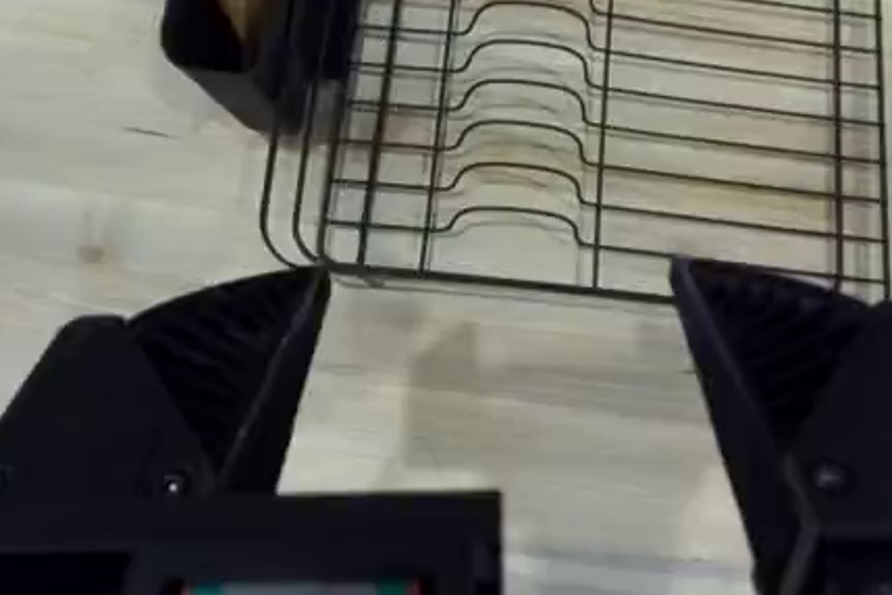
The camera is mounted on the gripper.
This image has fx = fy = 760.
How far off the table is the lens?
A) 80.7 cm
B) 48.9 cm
B
